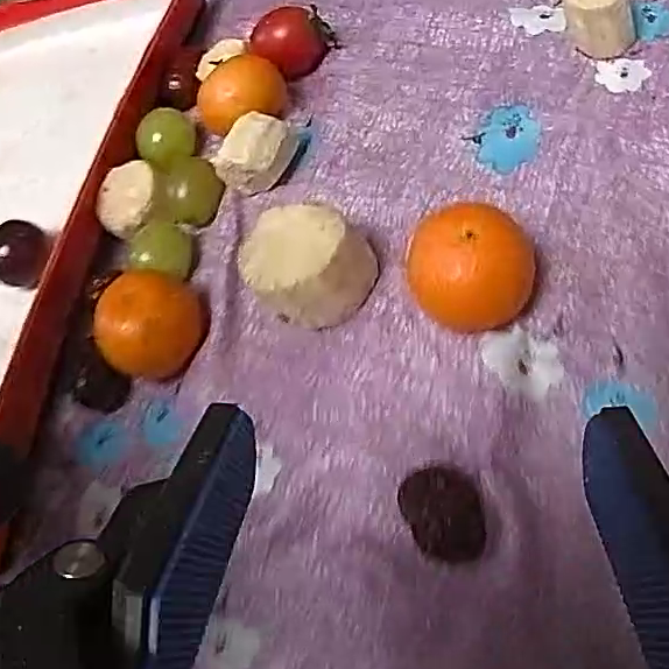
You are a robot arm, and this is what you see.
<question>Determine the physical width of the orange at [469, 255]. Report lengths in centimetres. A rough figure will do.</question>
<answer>4 cm</answer>
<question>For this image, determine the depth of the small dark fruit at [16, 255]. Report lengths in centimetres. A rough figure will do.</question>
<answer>26 cm</answer>
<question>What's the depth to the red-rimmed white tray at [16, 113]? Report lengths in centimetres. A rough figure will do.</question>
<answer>35 cm</answer>
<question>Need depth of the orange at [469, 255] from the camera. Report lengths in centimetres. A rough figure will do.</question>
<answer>19 cm</answer>
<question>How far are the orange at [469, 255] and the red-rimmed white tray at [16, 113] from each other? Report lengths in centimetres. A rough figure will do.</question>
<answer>29 cm</answer>
